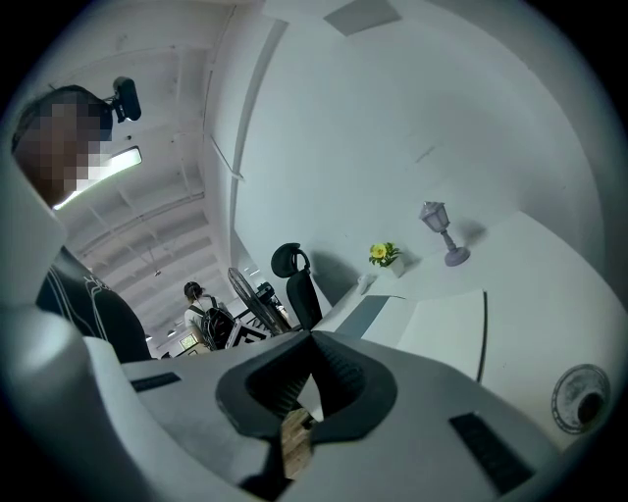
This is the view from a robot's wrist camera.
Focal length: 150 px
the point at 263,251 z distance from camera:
155 cm.
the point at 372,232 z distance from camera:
61 cm.
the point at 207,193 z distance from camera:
221 cm.
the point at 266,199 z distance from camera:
108 cm.
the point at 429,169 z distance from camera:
36 cm.
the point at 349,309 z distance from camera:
56 cm.
